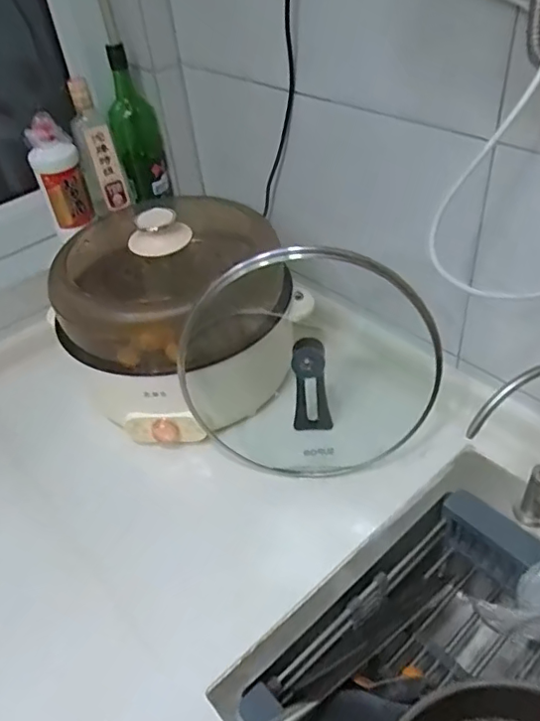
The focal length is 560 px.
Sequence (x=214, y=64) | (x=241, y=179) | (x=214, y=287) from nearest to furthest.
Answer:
(x=214, y=287), (x=214, y=64), (x=241, y=179)

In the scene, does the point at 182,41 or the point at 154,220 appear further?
the point at 182,41

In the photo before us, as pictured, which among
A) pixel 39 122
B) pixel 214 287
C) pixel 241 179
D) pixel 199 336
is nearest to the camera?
pixel 214 287

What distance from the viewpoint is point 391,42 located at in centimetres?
73.8

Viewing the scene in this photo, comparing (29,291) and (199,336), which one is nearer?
(199,336)

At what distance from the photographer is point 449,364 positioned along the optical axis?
795 mm

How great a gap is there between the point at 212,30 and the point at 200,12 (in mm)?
35

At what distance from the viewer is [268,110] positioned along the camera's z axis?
1048 mm

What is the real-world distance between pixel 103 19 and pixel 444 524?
0.94 metres

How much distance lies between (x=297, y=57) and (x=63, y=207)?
18.31 inches

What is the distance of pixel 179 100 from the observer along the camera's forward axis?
0.96 m

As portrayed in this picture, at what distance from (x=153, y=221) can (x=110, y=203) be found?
273 millimetres

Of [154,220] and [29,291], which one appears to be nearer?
[154,220]

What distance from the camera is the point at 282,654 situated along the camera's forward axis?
59.5 cm

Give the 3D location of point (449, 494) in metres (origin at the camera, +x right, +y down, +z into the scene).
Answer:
(0.228, 0.170, 0.713)

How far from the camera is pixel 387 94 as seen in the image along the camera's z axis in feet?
2.58

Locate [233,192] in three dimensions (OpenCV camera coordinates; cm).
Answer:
(-7.2, -33.4, 111.3)

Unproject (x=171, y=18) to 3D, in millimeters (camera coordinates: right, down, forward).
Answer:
(-155, -538, 882)

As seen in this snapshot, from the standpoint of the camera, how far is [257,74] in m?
1.00

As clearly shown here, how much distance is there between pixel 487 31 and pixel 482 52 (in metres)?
0.02

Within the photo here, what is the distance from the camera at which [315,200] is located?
0.90m

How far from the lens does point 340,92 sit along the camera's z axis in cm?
77.3

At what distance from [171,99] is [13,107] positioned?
13.02 inches
